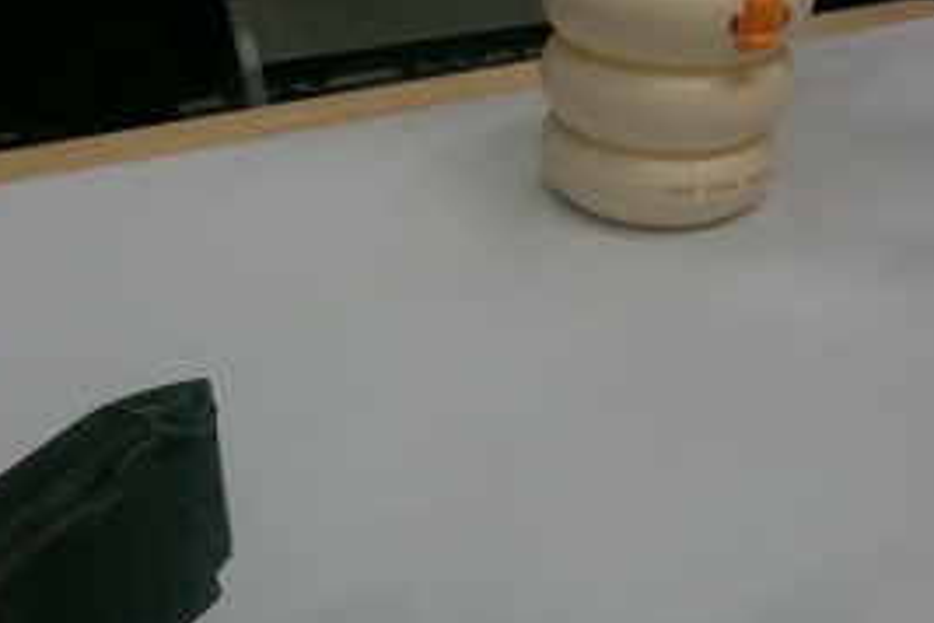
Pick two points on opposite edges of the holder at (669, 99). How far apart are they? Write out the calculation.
Physical size: about 9.3 cm
Edges: (547, 96), (788, 96)
Size in the image = 788 - 547 = 241 px
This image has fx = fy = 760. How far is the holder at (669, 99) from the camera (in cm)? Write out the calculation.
Distance from the camera = focal length * physical size / size in the image = 760 * 9.3 / 241 = 29.3 cm
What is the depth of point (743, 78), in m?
0.275
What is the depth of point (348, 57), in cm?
167.8
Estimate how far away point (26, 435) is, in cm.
22.2
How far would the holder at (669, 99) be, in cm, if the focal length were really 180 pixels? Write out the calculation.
Distance from the camera = focal length * physical size / size in the image = 180 * 9.3 / 241 = 6.9 cm
